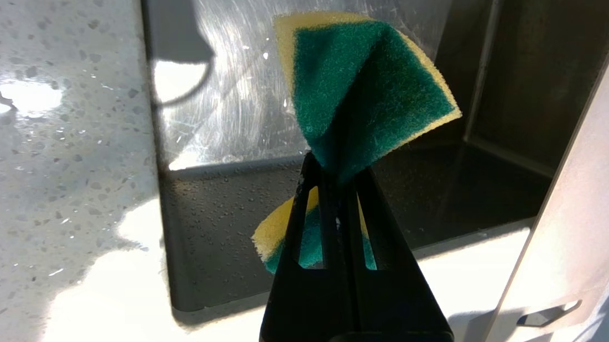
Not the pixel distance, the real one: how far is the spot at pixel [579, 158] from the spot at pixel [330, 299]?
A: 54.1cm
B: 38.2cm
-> B: 38.2cm
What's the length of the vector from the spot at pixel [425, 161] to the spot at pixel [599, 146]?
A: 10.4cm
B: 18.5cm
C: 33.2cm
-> B: 18.5cm
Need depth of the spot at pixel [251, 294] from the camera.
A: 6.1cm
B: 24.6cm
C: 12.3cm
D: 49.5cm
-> B: 24.6cm
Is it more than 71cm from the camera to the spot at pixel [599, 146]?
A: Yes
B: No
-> B: No
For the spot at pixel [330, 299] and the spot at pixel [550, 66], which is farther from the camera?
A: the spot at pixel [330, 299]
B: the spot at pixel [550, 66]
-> B: the spot at pixel [550, 66]
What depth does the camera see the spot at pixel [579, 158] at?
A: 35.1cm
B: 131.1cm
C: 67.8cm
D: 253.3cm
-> A: 35.1cm
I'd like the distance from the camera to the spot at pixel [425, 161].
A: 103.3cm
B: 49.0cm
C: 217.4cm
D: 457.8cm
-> B: 49.0cm
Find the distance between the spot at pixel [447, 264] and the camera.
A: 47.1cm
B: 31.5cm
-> B: 31.5cm
